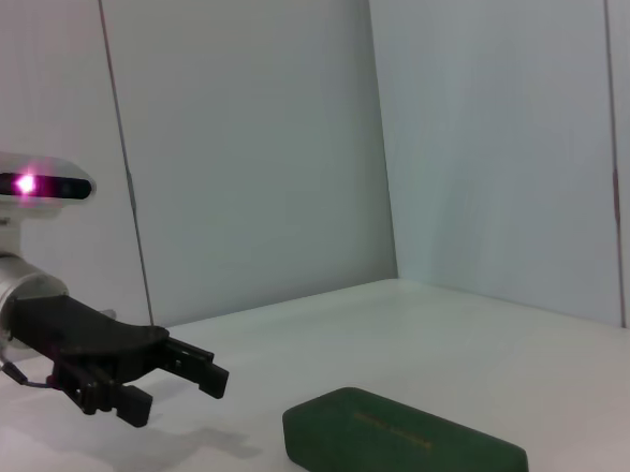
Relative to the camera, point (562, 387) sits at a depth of 52.2 centimeters.
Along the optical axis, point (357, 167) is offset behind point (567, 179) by 27.9 centimeters.
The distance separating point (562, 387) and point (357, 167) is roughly 48.7 centimeters.
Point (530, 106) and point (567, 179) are 8.7 centimeters apart.
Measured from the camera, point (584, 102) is 62.1 centimeters away.
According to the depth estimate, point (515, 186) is 72.0 centimeters from the camera.
